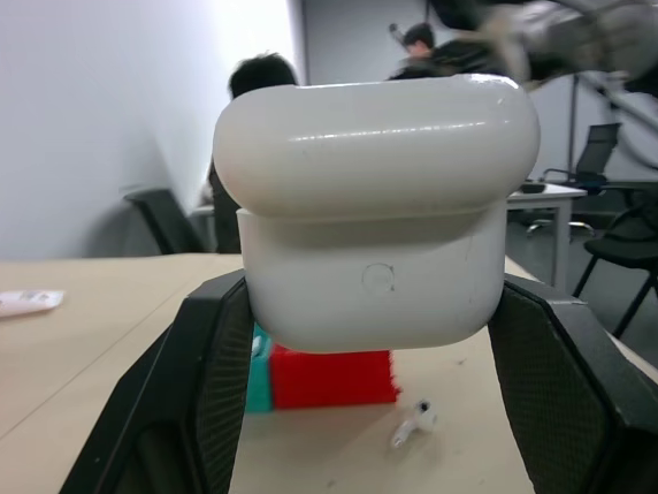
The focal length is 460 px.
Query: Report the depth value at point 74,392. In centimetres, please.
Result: 31.4
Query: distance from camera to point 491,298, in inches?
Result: 3.3
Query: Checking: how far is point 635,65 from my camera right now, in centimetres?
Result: 34.5
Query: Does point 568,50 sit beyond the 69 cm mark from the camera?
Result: no
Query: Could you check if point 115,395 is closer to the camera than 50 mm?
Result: no
